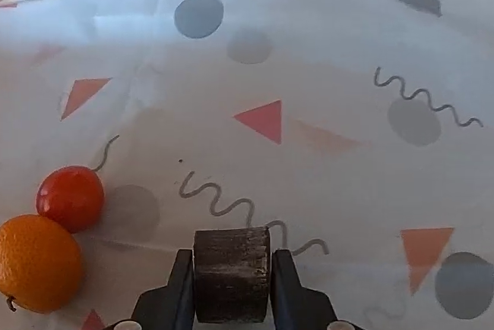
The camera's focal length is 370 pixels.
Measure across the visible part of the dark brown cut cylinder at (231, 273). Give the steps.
Real size ≈ 3.1 cm
Endpoints: (231, 229), (232, 323)
Size in pixels = √((232 - 231)² + (323 - 229)²) = 94 px
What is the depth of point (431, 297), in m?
0.12
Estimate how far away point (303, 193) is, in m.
0.15
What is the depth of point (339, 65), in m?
0.19
